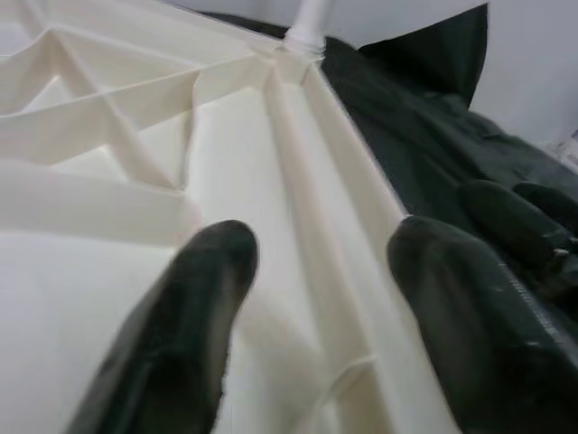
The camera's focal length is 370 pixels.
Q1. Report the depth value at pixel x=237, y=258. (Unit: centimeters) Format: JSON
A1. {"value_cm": 8.4}

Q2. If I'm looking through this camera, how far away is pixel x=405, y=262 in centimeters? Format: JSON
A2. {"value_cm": 9.1}

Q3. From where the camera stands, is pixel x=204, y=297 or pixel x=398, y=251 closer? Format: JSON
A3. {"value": "pixel x=204, y=297"}

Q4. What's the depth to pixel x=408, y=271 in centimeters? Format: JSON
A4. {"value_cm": 8.8}

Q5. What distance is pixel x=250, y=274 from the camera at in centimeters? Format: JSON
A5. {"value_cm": 9.5}

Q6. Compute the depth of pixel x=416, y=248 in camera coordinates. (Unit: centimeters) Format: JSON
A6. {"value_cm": 8.5}

